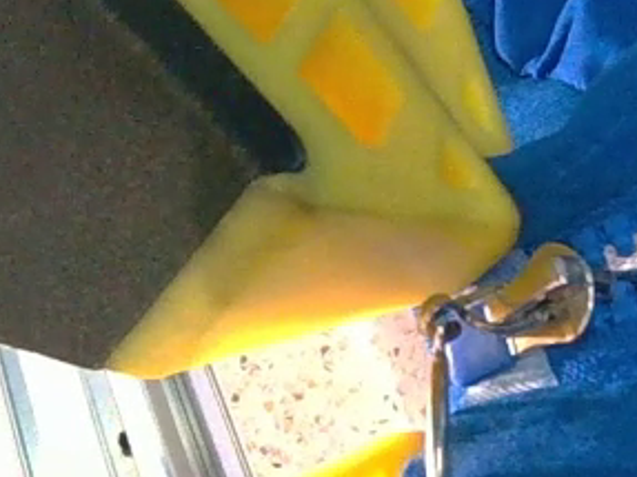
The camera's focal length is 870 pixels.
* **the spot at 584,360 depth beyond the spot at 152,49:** 1.2 in
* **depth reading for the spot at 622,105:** 3.3 in
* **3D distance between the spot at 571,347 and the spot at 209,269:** 1.5 in
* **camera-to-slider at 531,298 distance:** 3.5 in
